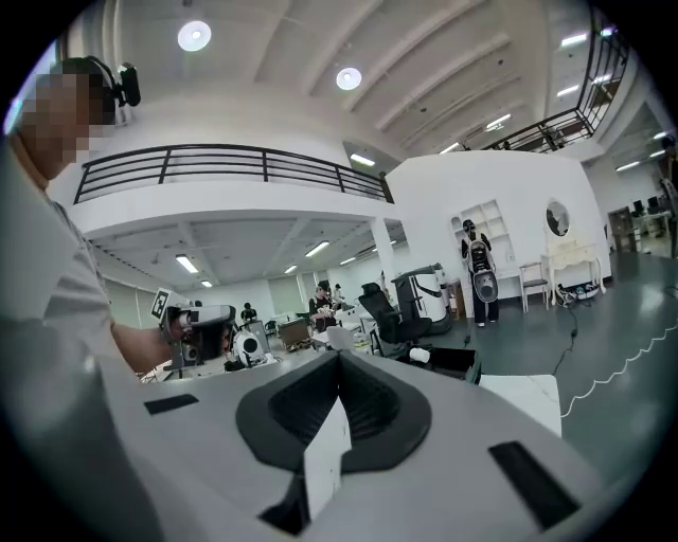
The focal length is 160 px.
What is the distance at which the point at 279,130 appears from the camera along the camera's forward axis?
244.2 cm

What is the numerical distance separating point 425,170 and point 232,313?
3.91 metres

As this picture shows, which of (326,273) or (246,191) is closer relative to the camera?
(246,191)

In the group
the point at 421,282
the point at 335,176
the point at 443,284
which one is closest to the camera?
the point at 421,282

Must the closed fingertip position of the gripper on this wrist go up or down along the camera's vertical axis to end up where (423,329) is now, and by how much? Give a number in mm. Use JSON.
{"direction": "down", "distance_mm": 554}

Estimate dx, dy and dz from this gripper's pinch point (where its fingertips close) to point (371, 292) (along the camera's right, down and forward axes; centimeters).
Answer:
(39.6, 22.0, 194.0)

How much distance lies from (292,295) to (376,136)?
6.51 metres

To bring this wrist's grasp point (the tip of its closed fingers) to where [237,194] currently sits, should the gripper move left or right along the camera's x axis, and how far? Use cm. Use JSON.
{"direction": "left", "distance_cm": 126.6}

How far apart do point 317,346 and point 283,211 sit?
1999 millimetres

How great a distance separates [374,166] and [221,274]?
643.1 cm

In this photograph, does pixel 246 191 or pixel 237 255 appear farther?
pixel 237 255

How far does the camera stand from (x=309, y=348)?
3878 mm

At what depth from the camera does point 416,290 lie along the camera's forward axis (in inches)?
88.93

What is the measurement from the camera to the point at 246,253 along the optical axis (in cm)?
360.4

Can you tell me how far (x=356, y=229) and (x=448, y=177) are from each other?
2457 mm

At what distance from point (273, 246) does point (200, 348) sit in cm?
383.7

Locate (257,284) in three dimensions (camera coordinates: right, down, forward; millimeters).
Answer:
(-3262, 489, 5837)

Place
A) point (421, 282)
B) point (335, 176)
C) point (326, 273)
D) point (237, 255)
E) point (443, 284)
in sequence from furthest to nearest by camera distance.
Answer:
1. point (326, 273)
2. point (237, 255)
3. point (335, 176)
4. point (443, 284)
5. point (421, 282)

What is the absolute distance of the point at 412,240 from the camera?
11.150 ft

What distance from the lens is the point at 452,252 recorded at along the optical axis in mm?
2652

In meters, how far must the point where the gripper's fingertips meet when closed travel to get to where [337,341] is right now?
1.51

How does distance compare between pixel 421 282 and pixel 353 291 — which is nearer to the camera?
pixel 421 282

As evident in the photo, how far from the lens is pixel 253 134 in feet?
6.98

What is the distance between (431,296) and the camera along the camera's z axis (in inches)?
84.30

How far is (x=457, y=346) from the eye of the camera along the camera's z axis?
1.62 meters

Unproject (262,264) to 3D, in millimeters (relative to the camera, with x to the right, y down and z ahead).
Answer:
(-2537, -245, 4817)

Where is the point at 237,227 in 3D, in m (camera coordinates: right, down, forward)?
(-1.762, -0.763, 2.397)
